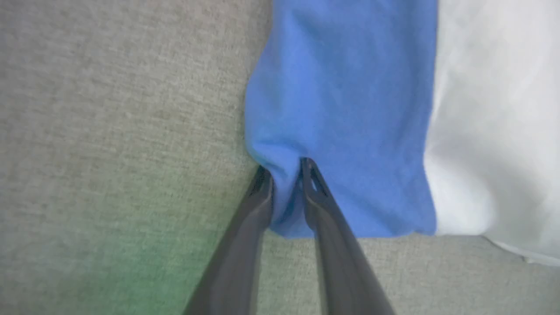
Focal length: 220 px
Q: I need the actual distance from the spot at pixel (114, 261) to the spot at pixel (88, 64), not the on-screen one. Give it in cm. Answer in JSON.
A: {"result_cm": 7.8}
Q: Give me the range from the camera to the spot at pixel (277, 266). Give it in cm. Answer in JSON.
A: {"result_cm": 10.3}
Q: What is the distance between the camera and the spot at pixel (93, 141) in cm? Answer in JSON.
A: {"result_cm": 8.1}
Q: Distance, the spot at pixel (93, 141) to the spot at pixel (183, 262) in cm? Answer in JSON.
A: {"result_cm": 6.0}
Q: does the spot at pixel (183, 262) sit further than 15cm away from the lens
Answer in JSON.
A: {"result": false}
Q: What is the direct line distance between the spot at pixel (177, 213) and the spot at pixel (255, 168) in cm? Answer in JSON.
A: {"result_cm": 3.8}
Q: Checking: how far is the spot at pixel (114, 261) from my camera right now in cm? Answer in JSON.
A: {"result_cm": 8.2}
